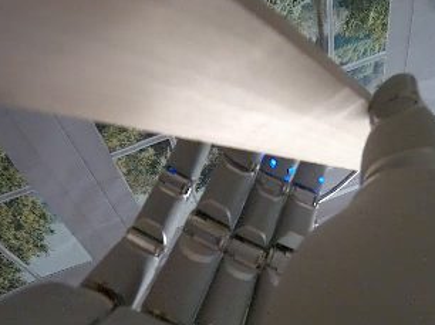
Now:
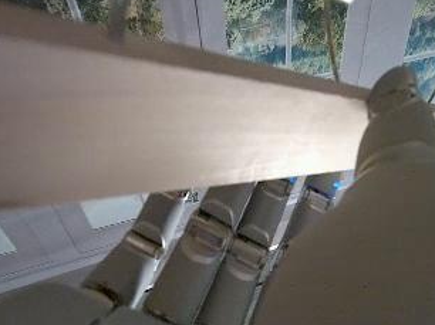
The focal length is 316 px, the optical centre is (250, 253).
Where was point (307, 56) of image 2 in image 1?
[351, 41]
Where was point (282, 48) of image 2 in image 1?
[324, 39]
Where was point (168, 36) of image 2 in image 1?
hidden
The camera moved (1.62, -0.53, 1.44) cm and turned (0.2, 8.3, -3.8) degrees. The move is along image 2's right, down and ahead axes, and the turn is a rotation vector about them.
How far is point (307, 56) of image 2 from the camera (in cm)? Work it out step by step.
In image 1: (351, 41)
Lens distortion: small, but non-square pixels can throw off triangulation
Depth by eye ≈ 60.4 cm
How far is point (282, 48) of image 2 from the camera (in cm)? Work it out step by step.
In image 1: (324, 39)
Lens distortion: small, but non-square pixels can throw off triangulation
Depth by eye ≈ 57.9 cm
